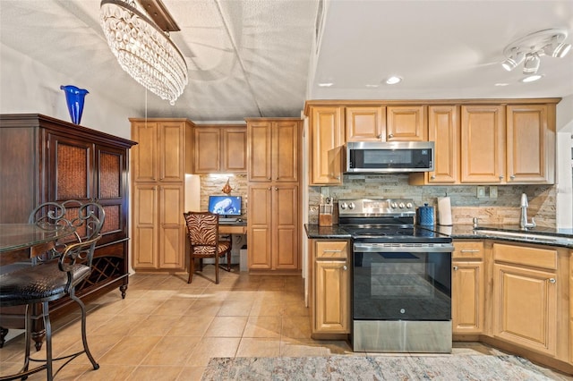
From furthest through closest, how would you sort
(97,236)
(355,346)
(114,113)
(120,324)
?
(114,113) → (120,324) → (355,346) → (97,236)

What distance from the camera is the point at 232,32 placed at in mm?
2086

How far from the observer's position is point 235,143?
172 inches

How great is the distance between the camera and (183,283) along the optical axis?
3.68 metres

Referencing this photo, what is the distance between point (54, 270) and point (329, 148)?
2.30 meters

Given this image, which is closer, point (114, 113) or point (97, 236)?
point (97, 236)

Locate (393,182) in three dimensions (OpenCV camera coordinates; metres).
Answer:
(1.14, -0.09, 2.86)

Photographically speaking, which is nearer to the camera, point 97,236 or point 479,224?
point 97,236

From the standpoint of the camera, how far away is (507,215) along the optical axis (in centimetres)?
277

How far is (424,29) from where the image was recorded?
4.93ft

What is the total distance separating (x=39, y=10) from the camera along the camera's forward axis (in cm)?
190

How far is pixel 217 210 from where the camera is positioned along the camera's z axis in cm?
456

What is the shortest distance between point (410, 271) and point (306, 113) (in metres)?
1.83

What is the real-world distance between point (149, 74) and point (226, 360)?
6.93 ft

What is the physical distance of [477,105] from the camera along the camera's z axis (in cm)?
259

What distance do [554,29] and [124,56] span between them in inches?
97.1

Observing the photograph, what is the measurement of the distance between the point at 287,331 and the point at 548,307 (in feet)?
6.51

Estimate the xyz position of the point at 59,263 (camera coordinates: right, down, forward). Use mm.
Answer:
(-1273, 409, 1503)

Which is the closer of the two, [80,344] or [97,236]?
[97,236]

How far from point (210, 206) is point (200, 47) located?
2.76m

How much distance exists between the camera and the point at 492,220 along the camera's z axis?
2.78m

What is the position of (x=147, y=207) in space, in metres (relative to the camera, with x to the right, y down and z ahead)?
(-2.09, 0.26, 4.03)

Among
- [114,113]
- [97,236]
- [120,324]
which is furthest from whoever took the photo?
[114,113]
